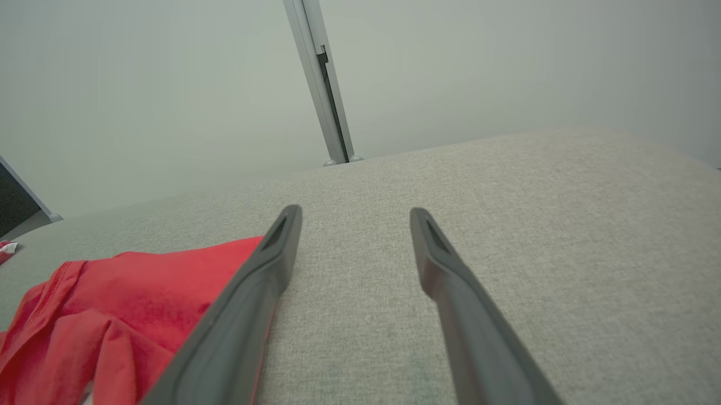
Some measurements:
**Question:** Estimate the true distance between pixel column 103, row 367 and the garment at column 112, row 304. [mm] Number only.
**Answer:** 61

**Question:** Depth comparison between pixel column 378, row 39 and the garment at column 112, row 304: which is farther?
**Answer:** pixel column 378, row 39

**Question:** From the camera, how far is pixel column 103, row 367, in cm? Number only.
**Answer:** 13.9

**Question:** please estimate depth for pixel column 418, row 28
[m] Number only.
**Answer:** 0.543

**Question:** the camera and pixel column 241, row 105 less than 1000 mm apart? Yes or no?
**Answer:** Yes

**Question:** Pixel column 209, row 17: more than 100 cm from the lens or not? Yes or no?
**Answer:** No

